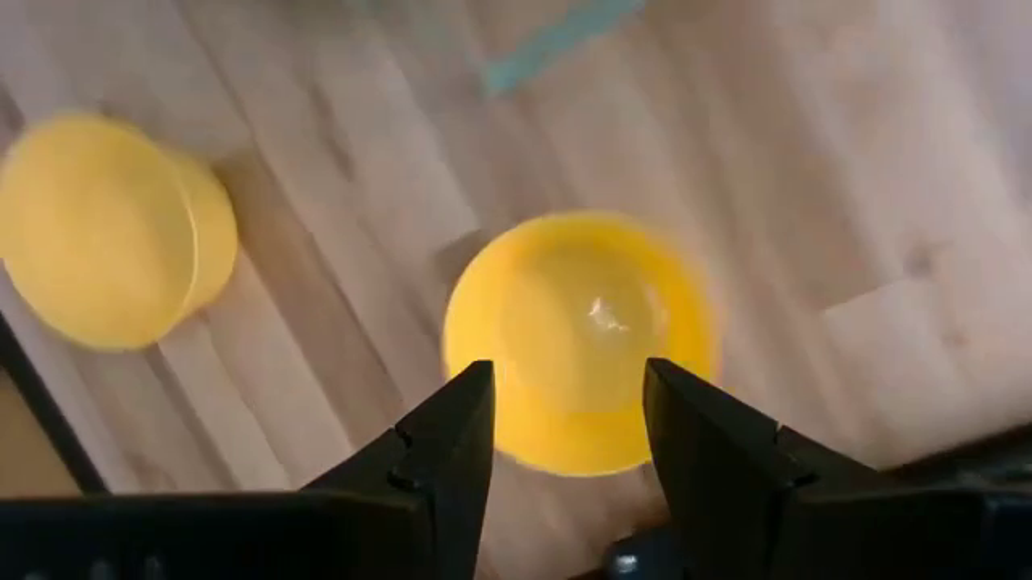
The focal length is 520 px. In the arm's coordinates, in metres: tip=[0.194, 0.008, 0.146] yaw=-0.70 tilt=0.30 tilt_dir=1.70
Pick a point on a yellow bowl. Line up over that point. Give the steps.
Yellow bowl: at (578, 298)
Spot straight below the gripper: (617, 279)
Error right in the picture ≈ -0.019 m
Error up in the picture ≈ -0.011 m
Picture right, in the arm's axes = (cos(yaw), sin(yaw)) = (cos(-0.70), sin(-0.70)) = (0.765, -0.644)
Picture up, in the arm's axes = (-sin(yaw), cos(yaw)) = (0.644, 0.765)
Move = error right · picture right + error up · picture up = -0.019 · (0.765, -0.644) + (-0.011) · (0.644, 0.765) = (-0.022, 0.004) m
Target = tip + move = (0.194, 0.008) + (-0.022, 0.004) = (0.172, 0.012) m
Distance to move = √((-0.022)² + 0.004²) = 0.022 m
Lined up already (within 0.02 m)? 0.022 ≥ 0.02, so no
